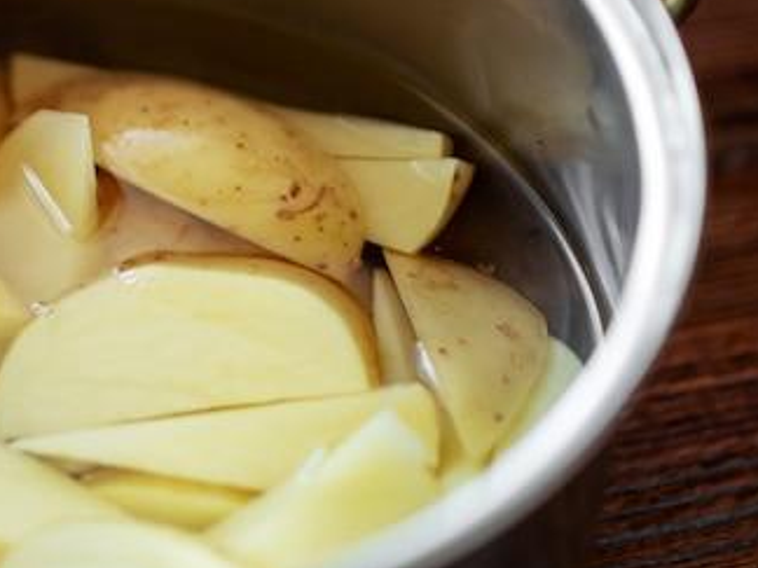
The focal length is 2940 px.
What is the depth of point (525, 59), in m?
0.533
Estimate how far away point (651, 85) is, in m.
0.478
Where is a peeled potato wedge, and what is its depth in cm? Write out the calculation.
Pixel: (239, 435)
Opposite edges: (15, 445), (436, 417)
Size in pixels = sqrt((436 - 15)^2 + (445 - 417)^2) = 422 px
True size: about 7.0 cm
Depth = focal length * true size / size in pixels = 2940 * 7.0 / 422 = 48.8 cm
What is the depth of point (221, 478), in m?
0.482
